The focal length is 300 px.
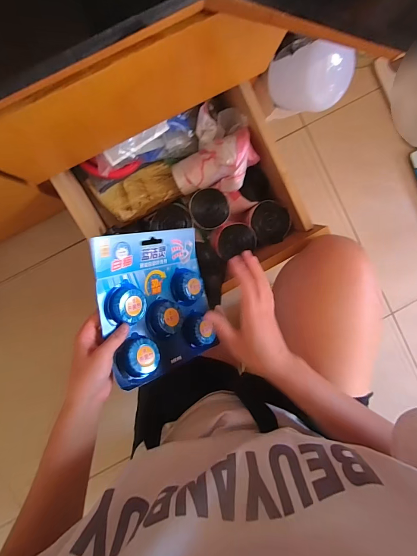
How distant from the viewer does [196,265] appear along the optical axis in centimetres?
55.4

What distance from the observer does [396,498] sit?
9.01 inches

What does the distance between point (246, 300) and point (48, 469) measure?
1.015 feet

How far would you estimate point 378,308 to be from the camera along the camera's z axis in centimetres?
90.9

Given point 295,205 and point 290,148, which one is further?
point 290,148

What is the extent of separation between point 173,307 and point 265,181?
330mm

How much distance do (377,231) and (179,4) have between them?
0.83 m

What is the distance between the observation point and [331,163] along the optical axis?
83.4 centimetres

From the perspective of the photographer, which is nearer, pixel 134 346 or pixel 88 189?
pixel 134 346

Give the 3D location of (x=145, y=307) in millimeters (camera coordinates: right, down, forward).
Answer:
(-93, 41, 440)

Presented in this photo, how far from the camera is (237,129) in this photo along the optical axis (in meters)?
0.57

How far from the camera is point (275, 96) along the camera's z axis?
569 millimetres

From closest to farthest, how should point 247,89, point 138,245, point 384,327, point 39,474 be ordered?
point 39,474 < point 138,245 < point 247,89 < point 384,327

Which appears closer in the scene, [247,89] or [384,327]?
[247,89]

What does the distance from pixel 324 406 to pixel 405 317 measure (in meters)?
1.19

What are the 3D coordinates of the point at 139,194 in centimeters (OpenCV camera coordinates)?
(-15.0, -18.2, 62.5)

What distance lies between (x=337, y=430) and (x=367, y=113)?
0.82m

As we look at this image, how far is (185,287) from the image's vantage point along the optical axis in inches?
19.95

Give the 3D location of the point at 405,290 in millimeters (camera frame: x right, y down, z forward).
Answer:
(576, 32, 906)

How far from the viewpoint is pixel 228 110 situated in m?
0.57

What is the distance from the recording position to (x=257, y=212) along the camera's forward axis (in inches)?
23.52

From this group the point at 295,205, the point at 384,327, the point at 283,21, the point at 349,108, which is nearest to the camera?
the point at 283,21

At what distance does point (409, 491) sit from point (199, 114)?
0.58m
